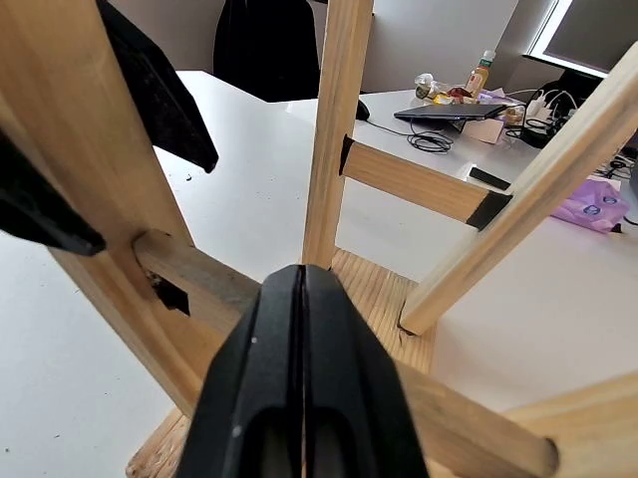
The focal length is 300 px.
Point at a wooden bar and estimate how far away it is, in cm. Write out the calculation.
Pixel: (411, 181)
Edges: (347, 158), (478, 207)
Span in the image = √((478 - 347)² + (207 - 158)²) = 140 px
Actual span ≈ 9.5 cm
Depth = focal length · actual span / span in the image = 300 · 9.5 / 140 = 20.4 cm
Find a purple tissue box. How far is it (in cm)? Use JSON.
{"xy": [596, 208], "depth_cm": 51.6}
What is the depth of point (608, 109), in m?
0.148
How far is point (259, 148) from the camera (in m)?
0.520
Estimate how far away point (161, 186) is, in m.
0.114
